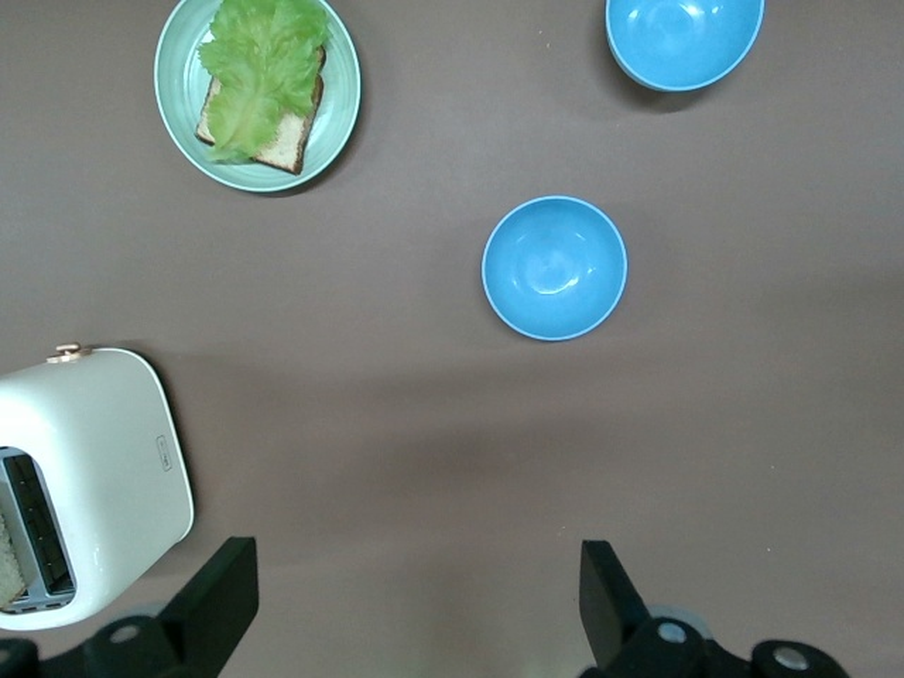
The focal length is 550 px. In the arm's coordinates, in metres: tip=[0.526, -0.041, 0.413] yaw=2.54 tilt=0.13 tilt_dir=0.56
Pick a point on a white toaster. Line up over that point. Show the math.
White toaster: pixel (95, 493)
Spot straight below the gripper: (467, 321)
Error right in the picture: about -0.313 m
Error up in the picture: about -0.119 m
Picture right, in the arm's axes = (cos(yaw), sin(yaw)) = (cos(2.54), sin(2.54)) = (-0.824, 0.566)
Picture up, in the arm's axes = (-sin(yaw), cos(yaw)) = (-0.566, -0.824)
Move = error right * picture right + error up * picture up = -0.313 * (-0.824, 0.566) + (-0.119) * (-0.566, -0.824) = (0.325, -0.079) m
New position = tip + move = (0.526, -0.041) + (0.325, -0.079) = (0.851, -0.120) m
Distance to move = sqrt(0.325^2 + (-0.079)^2) = 0.334 m
Lined up before moving (within 0.02 m)? 0.334 >= 0.02, so no
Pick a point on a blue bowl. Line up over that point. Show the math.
Blue bowl: pixel (554, 257)
Spot straight below the gripper: (467, 321)
Error right in the picture: about 0.088 m
Error up in the picture: about 0.066 m
Picture right, in the arm's axes = (cos(yaw), sin(yaw)) = (cos(2.54), sin(2.54)) = (-0.824, 0.566)
Picture up, in the arm's axes = (-sin(yaw), cos(yaw)) = (-0.566, -0.824)
Move = error right * picture right + error up * picture up = 0.088 * (-0.824, 0.566) + 0.066 * (-0.566, -0.824) = (-0.110, -0.005) m
New position = tip + move = (0.526, -0.041) + (-0.110, -0.005) = (0.416, -0.046) m
Distance to move = sqrt((-0.110)^2 + (-0.005)^2) = 0.110 m
Lined up before moving (within 0.02 m)? 0.110 >= 0.02, so no
